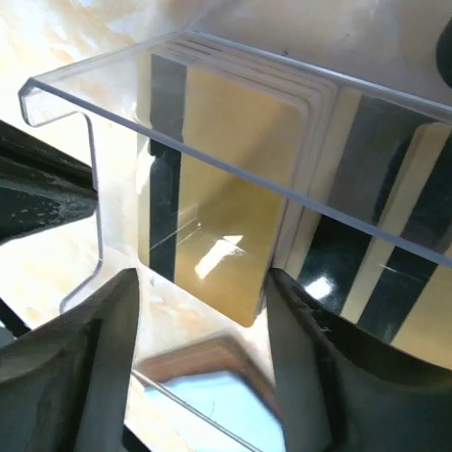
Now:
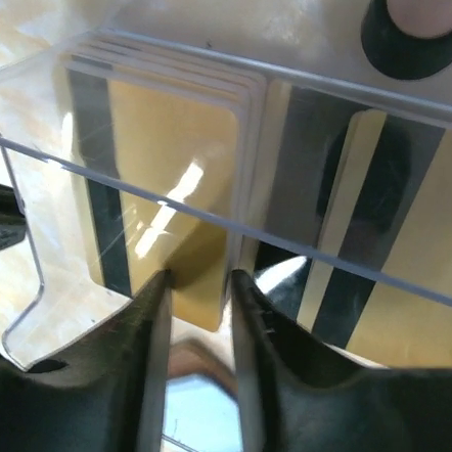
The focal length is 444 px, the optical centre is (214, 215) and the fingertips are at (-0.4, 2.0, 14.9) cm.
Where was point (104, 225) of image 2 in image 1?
[163, 216]
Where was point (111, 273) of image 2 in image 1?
[158, 265]
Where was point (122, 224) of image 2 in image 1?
[176, 219]
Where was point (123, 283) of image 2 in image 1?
[167, 275]
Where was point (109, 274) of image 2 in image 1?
[156, 265]
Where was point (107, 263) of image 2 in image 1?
[156, 255]
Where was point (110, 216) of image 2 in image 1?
[170, 208]
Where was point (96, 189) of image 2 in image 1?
[159, 181]
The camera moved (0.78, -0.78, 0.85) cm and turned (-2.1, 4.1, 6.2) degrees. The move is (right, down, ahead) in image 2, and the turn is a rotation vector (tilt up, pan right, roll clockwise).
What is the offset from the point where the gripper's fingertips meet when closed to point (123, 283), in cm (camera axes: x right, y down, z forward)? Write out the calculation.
In image 1: (167, 275)
Lens distortion: too large to triangulate
Estimated depth ~ 16.3 cm
Right of the camera = (x - centre x) * depth / focal length = (123 - 214) * 16.3 / 444 = -3.3 cm
Down from the camera = (y - centre y) * depth / focal length = (283 - 215) * 16.3 / 444 = 2.5 cm
From the fingertips = (right, down, depth) - fingertips = (-3.3, 2.5, 16.3) - (-0.4, 2.0, 14.9) = (-2.9, 0.5, 1.4) cm
Would closing now pinch that exact spot? maybe
